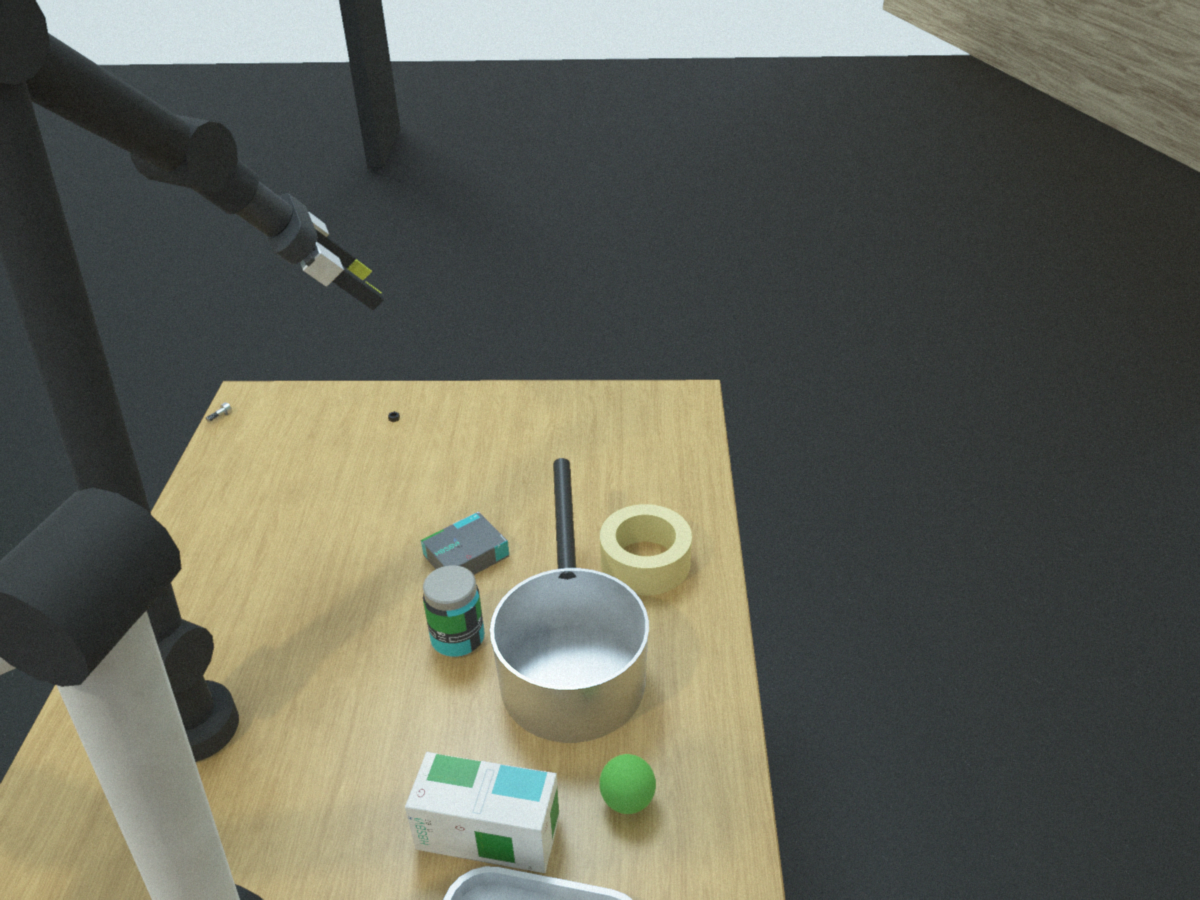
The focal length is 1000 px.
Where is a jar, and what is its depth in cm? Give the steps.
Location: (453, 611)
Endpoints: (446, 566), (460, 655)
Size in the image = √((460 − 446)² + (655 − 566)²) = 90 px
Real size ≈ 10.5 cm
Depth = focal length × real size ÷ size in the image = 1000 × 10.5 ÷ 90 = 116.7 cm
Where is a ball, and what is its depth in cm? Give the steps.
Location: (627, 784)
Endpoints: (627, 754), (627, 813)
Size in the image = 813 − 754 = 59 px
Real size ≈ 5.5 cm
Depth = focal length × real size ÷ size in the image = 1000 × 5.5 ÷ 59 = 93.2 cm
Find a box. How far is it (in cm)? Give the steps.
Location: (484, 811)
Endpoints: (473, 859), (491, 763)
Size in the image = √((491 − 473)² + (859 − 763)²) = 98 px
Real size ≈ 9.2 cm
Depth = focal length × real size ÷ size in the image = 1000 × 9.2 ÷ 98 = 93.9 cm
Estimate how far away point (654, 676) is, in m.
1.14
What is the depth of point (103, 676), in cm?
52.1
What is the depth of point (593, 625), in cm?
118.7
